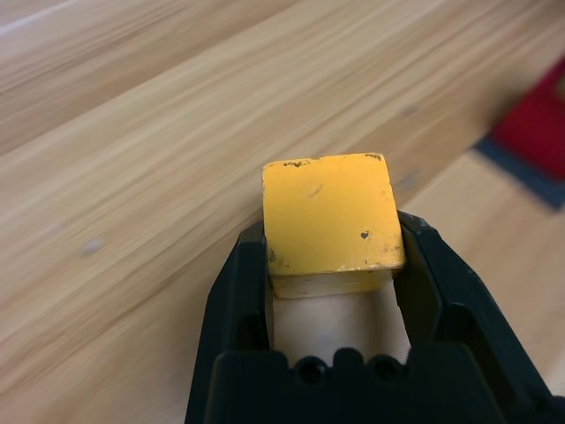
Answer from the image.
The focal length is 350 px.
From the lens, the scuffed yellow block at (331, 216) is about 10.8 cm away.
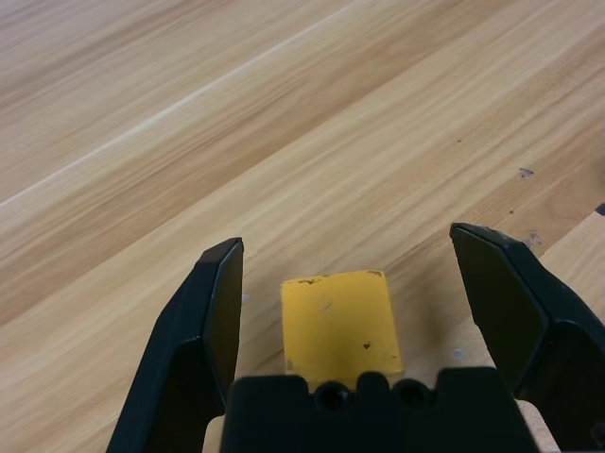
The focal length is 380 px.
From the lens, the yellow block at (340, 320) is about 13.2 cm away.
